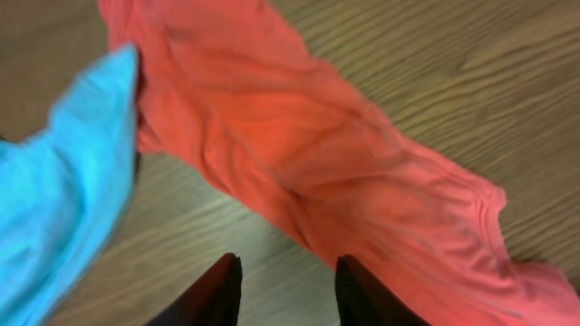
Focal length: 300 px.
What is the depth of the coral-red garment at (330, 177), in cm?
28.3
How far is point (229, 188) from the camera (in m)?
0.28
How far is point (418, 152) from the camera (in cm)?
27.6
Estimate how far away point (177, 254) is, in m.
0.28
